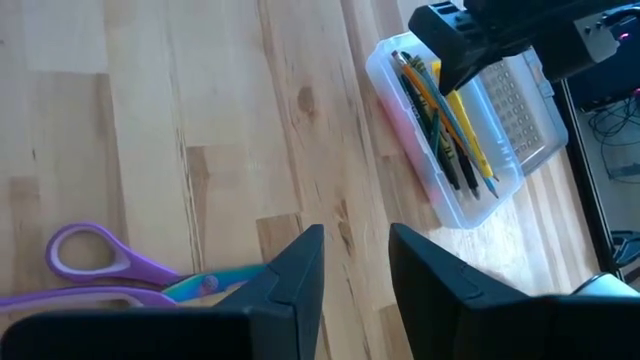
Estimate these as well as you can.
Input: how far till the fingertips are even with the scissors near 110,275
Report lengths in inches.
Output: 2.9
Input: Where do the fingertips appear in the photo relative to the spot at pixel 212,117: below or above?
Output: below
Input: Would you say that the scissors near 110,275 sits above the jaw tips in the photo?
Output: no
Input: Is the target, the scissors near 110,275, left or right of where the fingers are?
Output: left
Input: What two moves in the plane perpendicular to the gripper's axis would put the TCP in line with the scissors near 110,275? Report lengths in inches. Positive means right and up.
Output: -5.8, -2.8
